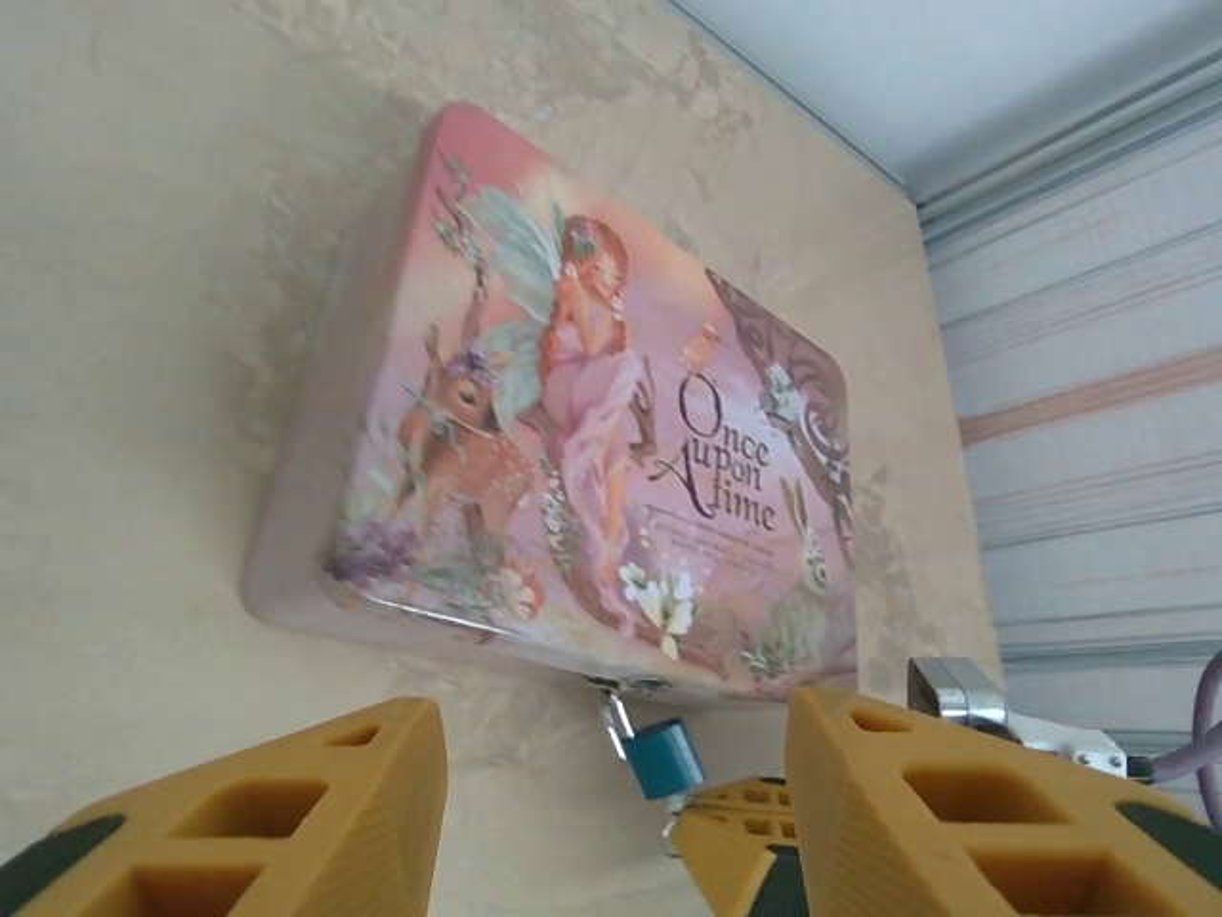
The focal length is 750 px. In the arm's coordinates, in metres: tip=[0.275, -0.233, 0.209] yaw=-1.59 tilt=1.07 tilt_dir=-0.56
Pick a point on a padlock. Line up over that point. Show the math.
Padlock: at (665, 755)
Going straight down, the gripper lands at: (179, 751)
Error right in the picture ≈ 0.147 m
Error up in the picture ≈ 0.001 m
Picture right, in the arm's axes = (cos(yaw), sin(yaw)) = (cos(-1.59), sin(-1.59)) = (-0.019, -1.000)
Picture up, in the arm's axes = (-sin(yaw), cos(yaw)) = (1.000, -0.019)
Move = error right · picture right + error up · picture up = 0.147 · (-0.019, -1.000) + 0.001 · (1.000, -0.019) = (-0.002, -0.147) m
Target = tip + move = (0.275, -0.233) + (-0.002, -0.147) = (0.273, -0.380) m
Length of the move = √((-0.002)² + (-0.147)²) = 0.147 m
Already lined up (within 0.02 m)? 0.147 ≥ 0.02, so no
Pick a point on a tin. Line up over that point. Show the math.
Tin: at (573, 383)
Going straight down, the gripper lands at: (179, 751)
Error right in the picture ≈ 0.079 m
Error up in the picture ≈ 0.121 m
Picture right, in the arm's axes = (cos(yaw), sin(yaw)) = (cos(-1.59), sin(-1.59)) = (-0.019, -1.000)
Picture up, in the arm's axes = (-sin(yaw), cos(yaw)) = (1.000, -0.019)
Move = error right · picture right + error up · picture up = 0.079 · (-0.019, -1.000) + 0.121 · (1.000, -0.019) = (0.119, -0.081) m
Target = tip + move = (0.275, -0.233) + (0.119, -0.081) = (0.394, -0.314) m
Length of the move = √(0.119² + (-0.081)²) = 0.144 m
Already lined up (within 0.02 m)? 0.144 ≥ 0.02, so no
